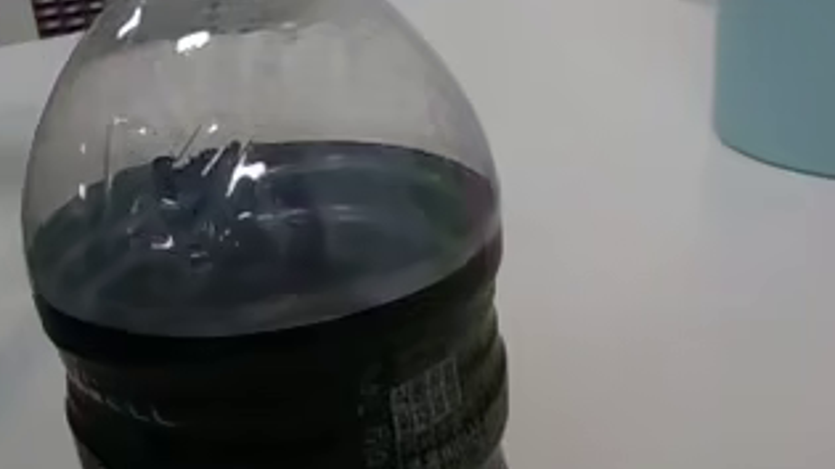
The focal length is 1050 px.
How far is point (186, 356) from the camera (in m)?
0.125
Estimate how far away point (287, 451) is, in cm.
13.1
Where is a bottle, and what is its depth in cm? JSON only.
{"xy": [266, 260], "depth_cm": 12.4}
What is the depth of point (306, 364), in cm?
12.5
